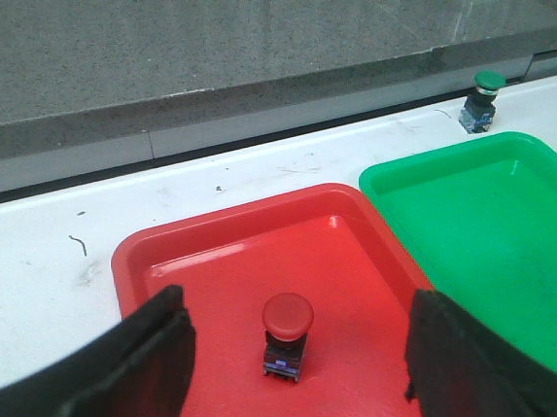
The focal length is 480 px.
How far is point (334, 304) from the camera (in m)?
0.444
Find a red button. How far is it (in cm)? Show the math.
Pixel: (288, 311)
Endpoints: (270, 298), (305, 333)
Size in pixels = √((305 - 270)² + (333 - 298)²) = 49 px
True size ≈ 3.7 cm
Distance from the camera = focal length · true size / size in pixels = 480 · 3.7 / 49 = 36.2 cm
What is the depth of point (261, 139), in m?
0.629
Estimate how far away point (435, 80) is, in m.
0.659
